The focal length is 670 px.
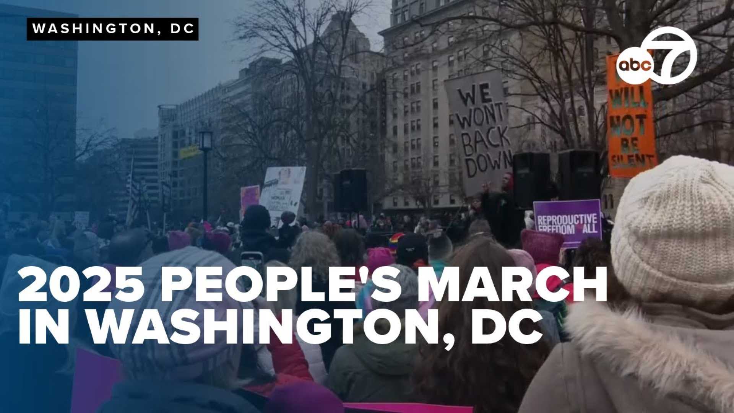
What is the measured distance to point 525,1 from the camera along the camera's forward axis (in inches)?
523

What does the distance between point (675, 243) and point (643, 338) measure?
26 centimetres

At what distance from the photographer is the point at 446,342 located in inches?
107

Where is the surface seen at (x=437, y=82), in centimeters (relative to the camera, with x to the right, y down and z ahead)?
(784, -1371, 7406)

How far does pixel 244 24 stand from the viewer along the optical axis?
24.4 meters

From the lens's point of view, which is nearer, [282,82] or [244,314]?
[244,314]

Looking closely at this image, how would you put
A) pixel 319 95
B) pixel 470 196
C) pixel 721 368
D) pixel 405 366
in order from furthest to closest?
pixel 319 95 > pixel 470 196 > pixel 405 366 > pixel 721 368

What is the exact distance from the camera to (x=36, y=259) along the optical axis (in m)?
4.34

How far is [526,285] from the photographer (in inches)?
116

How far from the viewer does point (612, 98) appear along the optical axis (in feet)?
28.1

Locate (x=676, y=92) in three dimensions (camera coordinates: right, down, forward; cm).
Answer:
(463, -171, 1002)

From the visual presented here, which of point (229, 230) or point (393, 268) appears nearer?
point (393, 268)

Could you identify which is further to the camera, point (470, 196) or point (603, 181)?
point (603, 181)

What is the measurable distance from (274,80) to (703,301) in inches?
1040

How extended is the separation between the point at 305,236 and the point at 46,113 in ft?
13.7

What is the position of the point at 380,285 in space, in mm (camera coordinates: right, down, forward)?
(72, 409, 3451)

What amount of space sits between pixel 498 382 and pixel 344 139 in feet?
88.9

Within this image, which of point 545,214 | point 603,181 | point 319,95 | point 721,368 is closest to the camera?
point 721,368

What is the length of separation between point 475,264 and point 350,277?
8.18ft

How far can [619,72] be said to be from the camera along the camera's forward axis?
341 inches

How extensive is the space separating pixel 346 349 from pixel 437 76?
72.3 metres

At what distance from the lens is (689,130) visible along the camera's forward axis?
839 inches

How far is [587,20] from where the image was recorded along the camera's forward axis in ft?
45.8
